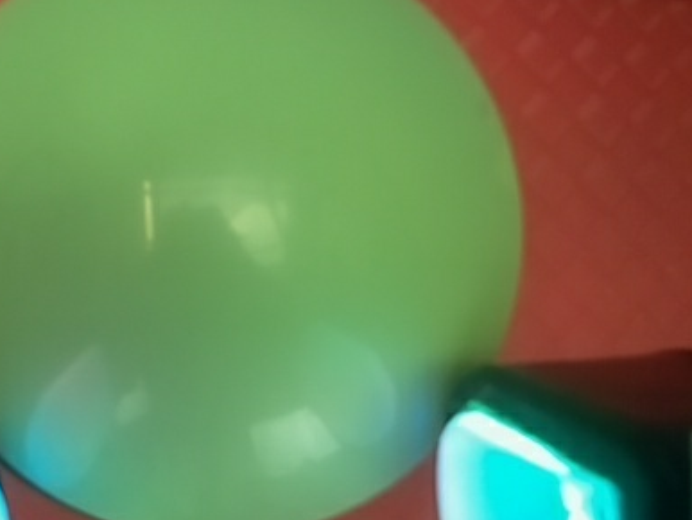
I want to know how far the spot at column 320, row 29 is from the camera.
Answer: Looks like 7 centimetres.
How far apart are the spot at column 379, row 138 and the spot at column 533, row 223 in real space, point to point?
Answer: Around 6 centimetres, point to point.
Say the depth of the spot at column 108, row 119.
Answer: Close to 6 centimetres.
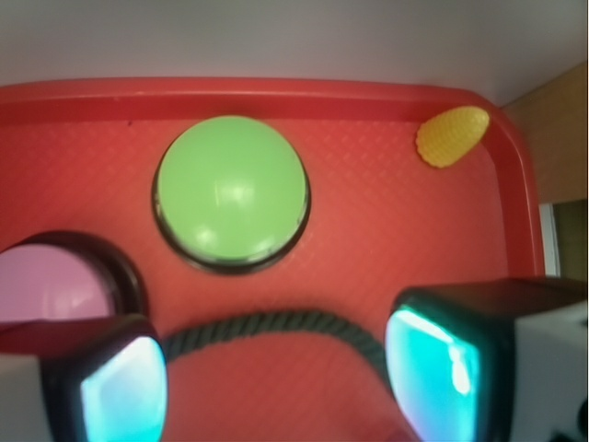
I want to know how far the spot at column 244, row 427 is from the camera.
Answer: Looks like 17 centimetres.
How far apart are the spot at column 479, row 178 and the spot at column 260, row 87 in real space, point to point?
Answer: Around 16 centimetres, point to point.
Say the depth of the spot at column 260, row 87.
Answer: Close to 17 centimetres.
